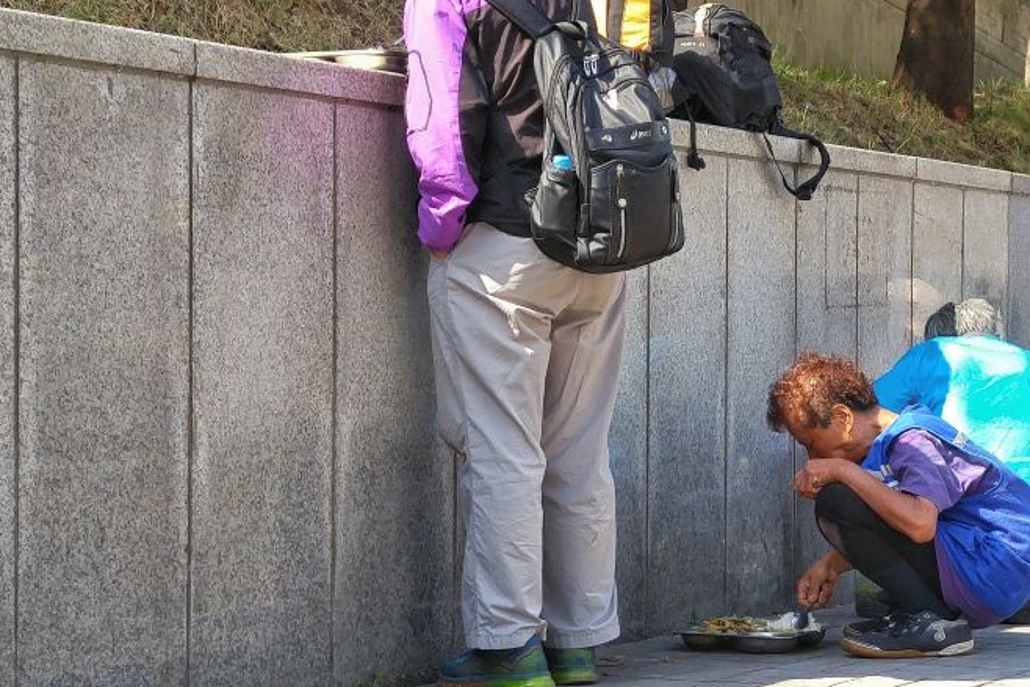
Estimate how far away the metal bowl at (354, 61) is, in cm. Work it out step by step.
Edges: (285, 54), (406, 66)
Actual span ~ 34.4 cm
Span in the image = sqrt((406 - 285)**2 + (66 - 54)**2) = 122 px
Focal length ~ 2010 px
Depth = focal length * actual span / span in the image = 2010 * 34.4 / 122 = 566.8 cm
